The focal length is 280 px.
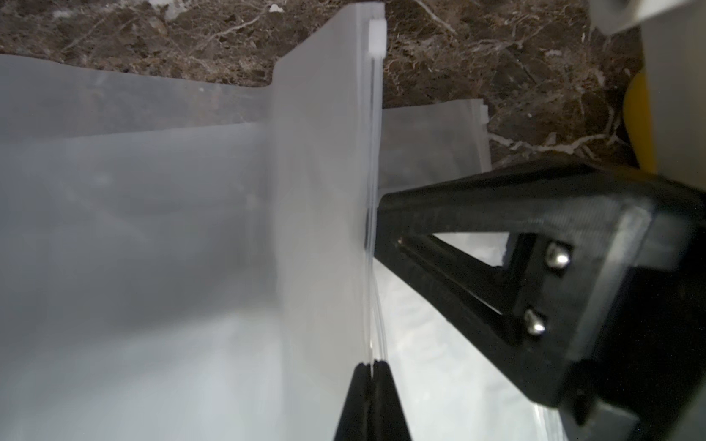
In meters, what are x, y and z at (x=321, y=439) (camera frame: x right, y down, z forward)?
(-0.018, 0.118, 0.167)

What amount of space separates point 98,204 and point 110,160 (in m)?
0.024

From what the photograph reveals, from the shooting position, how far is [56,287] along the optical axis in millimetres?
156

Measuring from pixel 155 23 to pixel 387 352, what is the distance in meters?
0.238

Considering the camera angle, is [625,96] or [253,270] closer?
[253,270]

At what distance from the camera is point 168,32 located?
17.9 centimetres

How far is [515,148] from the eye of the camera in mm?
208

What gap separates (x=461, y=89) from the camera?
0.675ft

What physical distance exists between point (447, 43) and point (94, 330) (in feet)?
0.910

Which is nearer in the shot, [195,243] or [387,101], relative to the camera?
[195,243]

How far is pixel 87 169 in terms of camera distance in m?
0.164

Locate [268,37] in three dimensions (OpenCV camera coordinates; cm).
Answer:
(-5.5, -11.3, 18.8)

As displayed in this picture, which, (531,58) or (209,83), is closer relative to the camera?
(209,83)

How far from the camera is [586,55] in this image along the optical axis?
226mm

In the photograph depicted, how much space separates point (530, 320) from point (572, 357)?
0.037 feet

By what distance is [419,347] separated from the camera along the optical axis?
7.10 inches

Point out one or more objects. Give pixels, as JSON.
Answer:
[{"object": "zip-top bag", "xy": [319, 165]}]

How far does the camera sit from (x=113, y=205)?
0.164 metres
